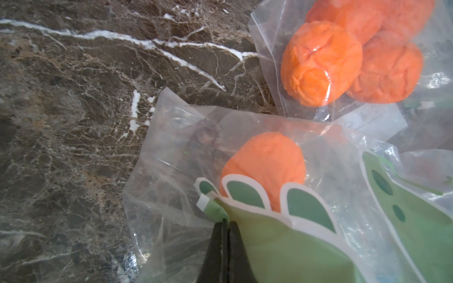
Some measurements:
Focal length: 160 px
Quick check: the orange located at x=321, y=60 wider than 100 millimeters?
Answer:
No
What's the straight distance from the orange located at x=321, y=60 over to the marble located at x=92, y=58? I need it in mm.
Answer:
213 millimeters
